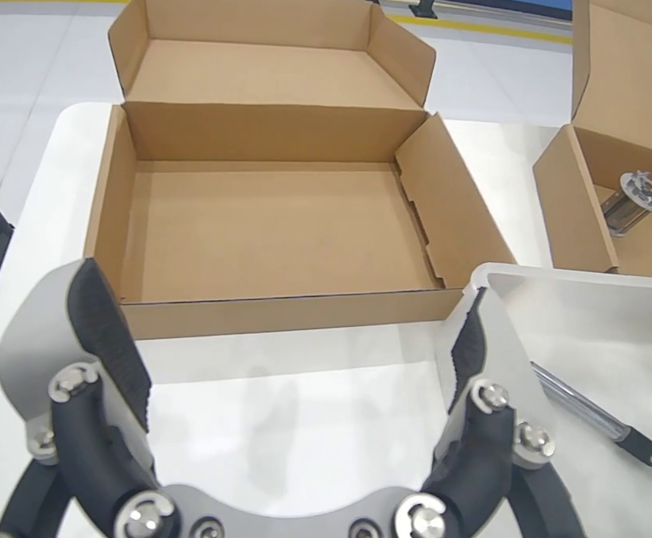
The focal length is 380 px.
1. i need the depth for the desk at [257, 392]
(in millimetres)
It's roughly 286 mm from the lens.
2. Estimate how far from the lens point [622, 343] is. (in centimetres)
Its depth is about 39.4 cm.
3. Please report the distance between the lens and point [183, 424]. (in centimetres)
It's about 26.0 cm away.
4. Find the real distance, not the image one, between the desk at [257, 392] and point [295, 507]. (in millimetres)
It comes to 82 mm.
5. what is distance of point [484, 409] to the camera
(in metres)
It's roughly 0.083 m from the lens.
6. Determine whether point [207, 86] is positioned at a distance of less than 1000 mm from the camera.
yes
